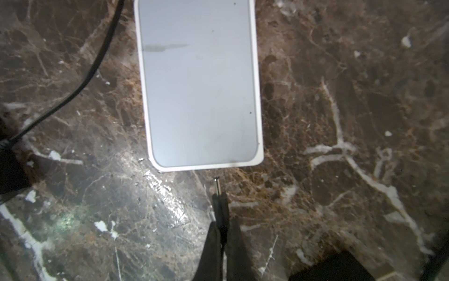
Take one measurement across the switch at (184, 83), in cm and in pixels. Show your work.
Real size ≈ 7.0 cm
Opposite edges: (141, 86), (258, 79)
Size in the image = √((258 − 141)² + (86 − 79)²) = 117 px
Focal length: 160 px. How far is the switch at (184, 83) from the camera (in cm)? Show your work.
Depth = focal length × real size ÷ size in the image = 160 × 7.0 ÷ 117 = 9.6 cm
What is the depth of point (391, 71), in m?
0.105
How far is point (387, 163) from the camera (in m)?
0.108
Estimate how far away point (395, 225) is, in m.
0.110
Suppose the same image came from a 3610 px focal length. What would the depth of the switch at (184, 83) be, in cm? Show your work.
Depth = focal length × real size ÷ size in the image = 3610 × 7.0 ÷ 117 = 216.0 cm
